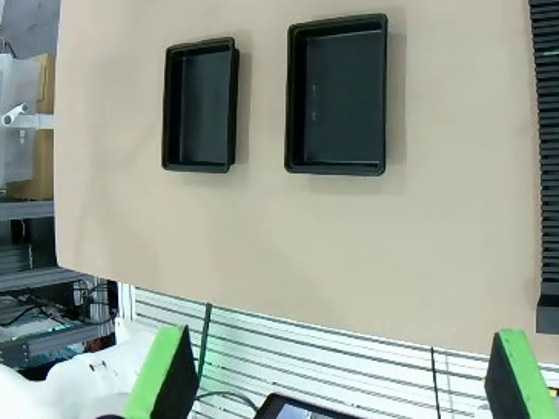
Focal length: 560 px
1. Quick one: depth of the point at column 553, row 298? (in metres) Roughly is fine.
0.50 metres
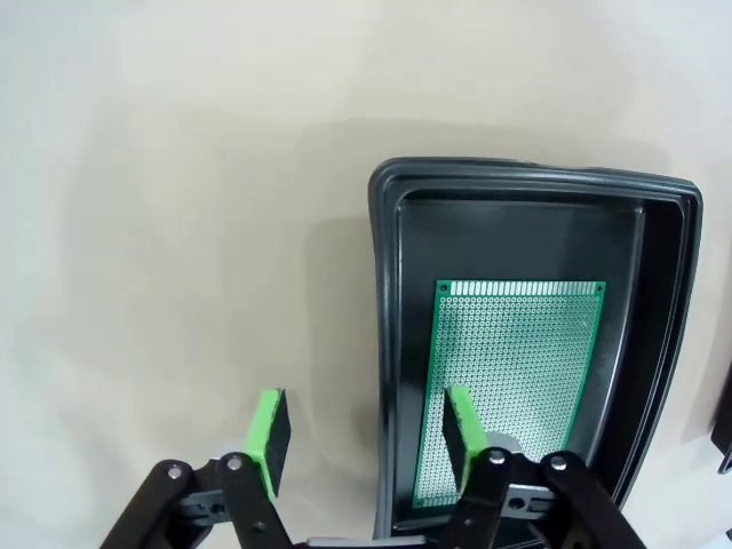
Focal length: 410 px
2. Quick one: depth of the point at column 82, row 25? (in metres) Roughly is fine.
0.11 metres
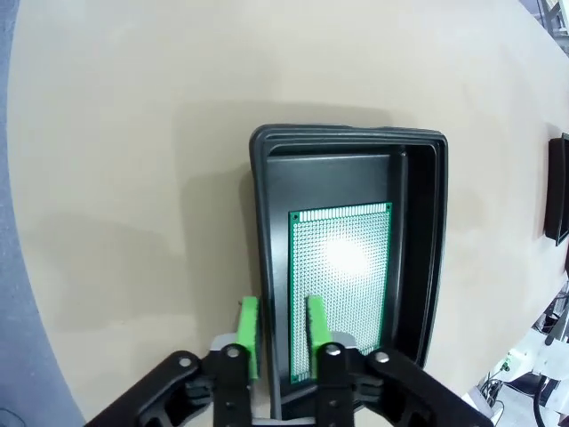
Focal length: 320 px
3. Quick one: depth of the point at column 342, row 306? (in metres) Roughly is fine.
0.21 metres
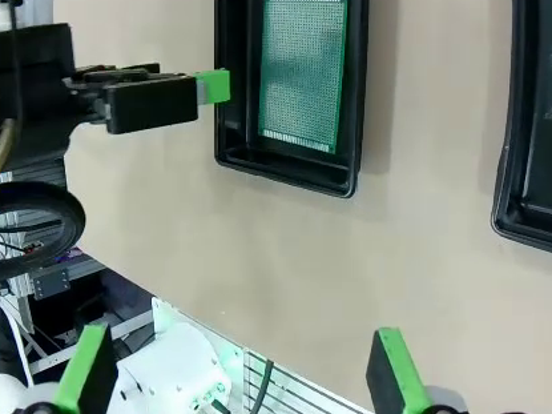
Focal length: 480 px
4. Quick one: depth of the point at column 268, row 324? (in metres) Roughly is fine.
0.46 metres
